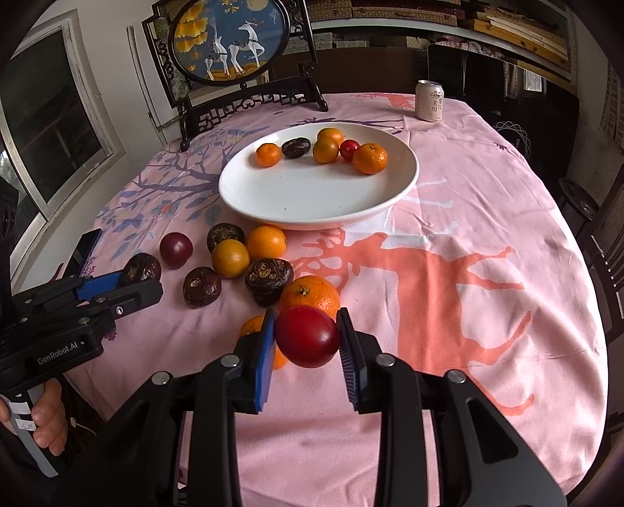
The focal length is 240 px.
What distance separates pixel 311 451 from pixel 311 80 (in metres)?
0.690

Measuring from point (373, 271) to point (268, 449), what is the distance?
16.6 cm

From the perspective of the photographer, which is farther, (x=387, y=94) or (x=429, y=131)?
(x=387, y=94)

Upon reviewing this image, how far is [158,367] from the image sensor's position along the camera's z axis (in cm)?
17.0

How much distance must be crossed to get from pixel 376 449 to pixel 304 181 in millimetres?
296

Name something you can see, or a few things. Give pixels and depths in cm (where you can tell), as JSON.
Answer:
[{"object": "orange", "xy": [249, 325]}, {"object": "counter", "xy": [448, 242], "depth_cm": 20.7}, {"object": "white plate", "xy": [394, 194], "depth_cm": 23.5}, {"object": "red plum", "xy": [306, 336], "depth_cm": 10.0}]

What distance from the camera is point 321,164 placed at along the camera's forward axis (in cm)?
32.5

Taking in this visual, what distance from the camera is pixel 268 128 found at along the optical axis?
47.1 centimetres

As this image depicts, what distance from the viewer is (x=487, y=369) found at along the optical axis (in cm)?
12.8

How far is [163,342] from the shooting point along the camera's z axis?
0.188m

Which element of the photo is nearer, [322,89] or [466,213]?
[466,213]

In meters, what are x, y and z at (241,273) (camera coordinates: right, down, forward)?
(-0.063, 0.017, 0.220)

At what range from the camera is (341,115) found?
18.69 inches

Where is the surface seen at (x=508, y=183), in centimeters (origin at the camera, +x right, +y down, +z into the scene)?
(29.1, -10.4, 24.8)

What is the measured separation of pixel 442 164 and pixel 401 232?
0.537ft

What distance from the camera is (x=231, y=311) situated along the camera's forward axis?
20.3 cm

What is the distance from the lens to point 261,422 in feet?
0.450

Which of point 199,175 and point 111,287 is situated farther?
point 199,175
